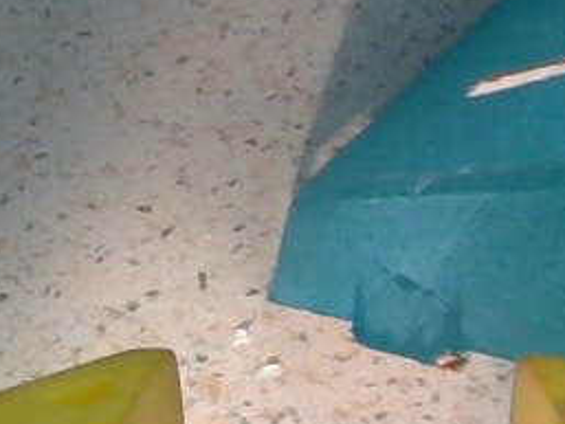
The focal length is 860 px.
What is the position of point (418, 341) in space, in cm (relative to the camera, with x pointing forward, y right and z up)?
(16.3, 2.6, -2.4)

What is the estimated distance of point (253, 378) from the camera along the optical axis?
21.3cm

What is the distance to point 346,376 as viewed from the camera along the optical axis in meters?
0.221

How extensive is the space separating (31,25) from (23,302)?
6.3 cm

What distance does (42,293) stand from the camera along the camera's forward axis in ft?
0.650

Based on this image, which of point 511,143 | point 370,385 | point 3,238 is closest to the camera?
point 511,143

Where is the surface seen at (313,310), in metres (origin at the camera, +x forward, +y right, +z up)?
(0.199, 0.007, -0.022)

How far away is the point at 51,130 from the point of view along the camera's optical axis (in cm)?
20.0

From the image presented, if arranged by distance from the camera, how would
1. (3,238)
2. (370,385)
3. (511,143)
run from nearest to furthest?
(511,143), (3,238), (370,385)

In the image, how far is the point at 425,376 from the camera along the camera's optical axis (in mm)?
228

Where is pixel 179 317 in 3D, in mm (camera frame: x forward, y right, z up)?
(208, -24, -24)

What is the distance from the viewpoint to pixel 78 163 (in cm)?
20.2

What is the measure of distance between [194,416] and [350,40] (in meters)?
0.102

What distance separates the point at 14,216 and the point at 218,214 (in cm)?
4.7

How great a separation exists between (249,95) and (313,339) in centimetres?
6.3

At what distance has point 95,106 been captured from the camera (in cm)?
20.4

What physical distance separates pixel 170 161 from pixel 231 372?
2.05 inches

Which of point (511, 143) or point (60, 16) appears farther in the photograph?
point (60, 16)

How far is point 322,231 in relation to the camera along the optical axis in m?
0.197

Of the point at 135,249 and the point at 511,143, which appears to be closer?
the point at 511,143

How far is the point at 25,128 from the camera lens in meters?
0.198

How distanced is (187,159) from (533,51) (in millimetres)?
85
